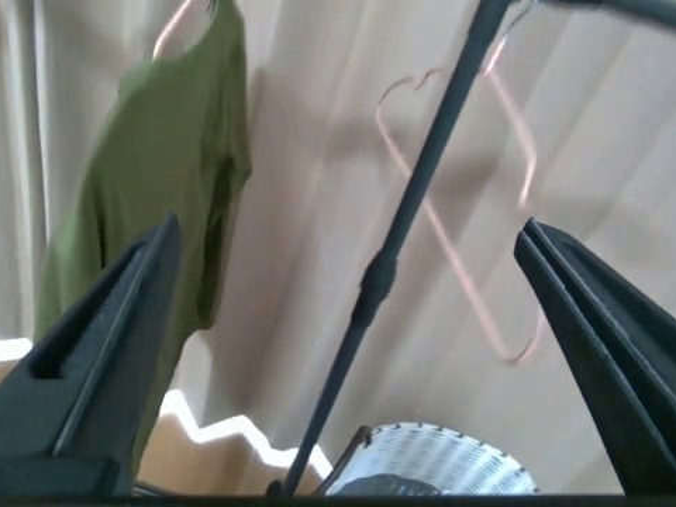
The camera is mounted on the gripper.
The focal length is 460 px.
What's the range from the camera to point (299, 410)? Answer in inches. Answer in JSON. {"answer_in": 40.1}
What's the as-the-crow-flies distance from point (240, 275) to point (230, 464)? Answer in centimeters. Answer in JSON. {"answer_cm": 52.3}
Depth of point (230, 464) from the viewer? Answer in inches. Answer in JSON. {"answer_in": 41.4}
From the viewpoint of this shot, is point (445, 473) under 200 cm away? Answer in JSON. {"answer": true}
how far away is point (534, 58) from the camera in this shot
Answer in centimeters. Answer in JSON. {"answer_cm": 54.4}
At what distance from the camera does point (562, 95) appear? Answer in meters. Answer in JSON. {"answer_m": 0.568}
